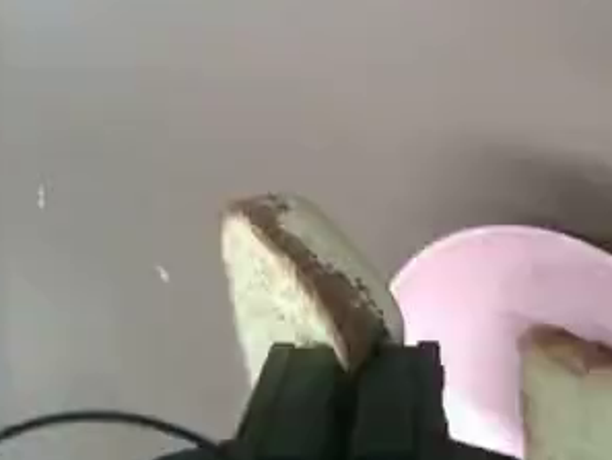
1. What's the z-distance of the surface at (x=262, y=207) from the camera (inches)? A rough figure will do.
7 inches
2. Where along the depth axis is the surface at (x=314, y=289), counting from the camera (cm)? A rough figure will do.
16 centimetres
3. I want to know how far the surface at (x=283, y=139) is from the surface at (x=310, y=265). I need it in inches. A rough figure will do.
13 inches
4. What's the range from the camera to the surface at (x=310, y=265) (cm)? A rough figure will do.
16 centimetres
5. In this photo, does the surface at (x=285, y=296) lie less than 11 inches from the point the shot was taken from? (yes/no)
yes
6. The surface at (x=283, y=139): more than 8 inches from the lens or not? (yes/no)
yes
